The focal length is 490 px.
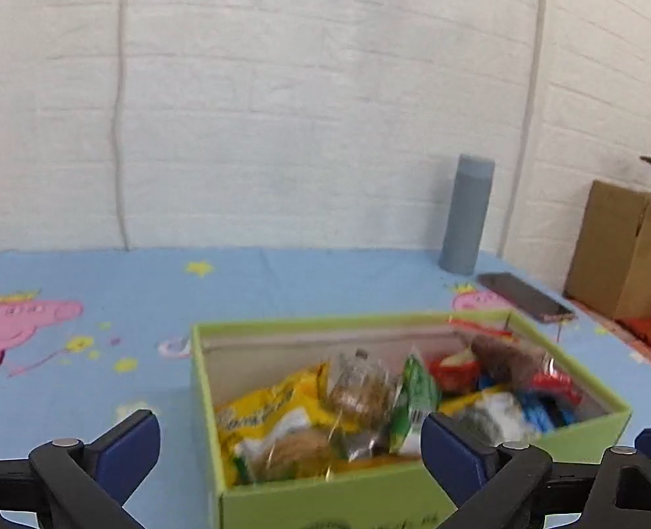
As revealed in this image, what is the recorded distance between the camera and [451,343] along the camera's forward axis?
0.414m

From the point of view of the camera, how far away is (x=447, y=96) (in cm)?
76.2

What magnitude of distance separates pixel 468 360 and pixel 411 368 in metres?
0.068

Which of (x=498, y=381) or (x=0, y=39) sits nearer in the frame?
(x=498, y=381)

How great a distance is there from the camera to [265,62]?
0.660 metres

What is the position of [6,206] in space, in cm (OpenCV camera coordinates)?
(-46.8, -9.4, 61.0)

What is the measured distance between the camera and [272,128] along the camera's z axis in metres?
0.701

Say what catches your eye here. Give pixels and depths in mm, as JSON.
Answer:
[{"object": "cardboard box", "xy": [627, 249], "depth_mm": 839}, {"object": "green box", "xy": [324, 512], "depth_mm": 220}, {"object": "grey bottle", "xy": [466, 213], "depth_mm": 746}, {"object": "phone", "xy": [525, 297], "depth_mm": 694}]

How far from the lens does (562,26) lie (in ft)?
2.532

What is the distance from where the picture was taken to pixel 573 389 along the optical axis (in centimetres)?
33.2

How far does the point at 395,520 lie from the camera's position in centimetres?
24.1

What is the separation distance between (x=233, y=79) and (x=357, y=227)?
1.017ft

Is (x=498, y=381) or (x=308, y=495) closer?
(x=308, y=495)

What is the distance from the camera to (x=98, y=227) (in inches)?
26.43

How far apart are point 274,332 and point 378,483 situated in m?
0.159

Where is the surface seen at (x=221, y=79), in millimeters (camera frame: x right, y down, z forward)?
(-144, -264, 651)

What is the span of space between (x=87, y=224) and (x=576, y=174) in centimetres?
90.7

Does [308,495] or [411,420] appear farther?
[411,420]
